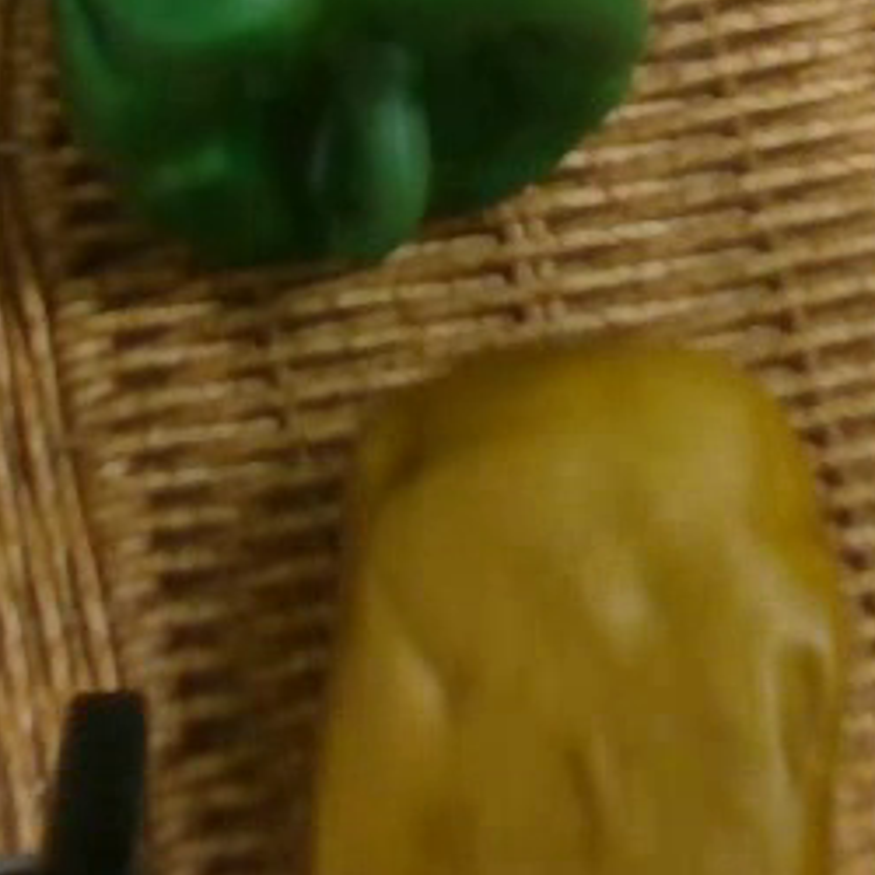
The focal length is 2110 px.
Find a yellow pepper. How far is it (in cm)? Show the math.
Pixel: (589, 694)
Endpoints: (328, 717), (843, 721)
Apparent size = sqrt((843 - 328)^2 + (721 - 717)^2) = 515 px
Actual size: about 5.1 cm
Depth = focal length * actual size / apparent size = 2110 * 5.1 / 515 = 20.9 cm
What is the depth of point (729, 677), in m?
0.208
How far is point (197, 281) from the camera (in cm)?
27.4
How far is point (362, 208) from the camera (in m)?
0.242
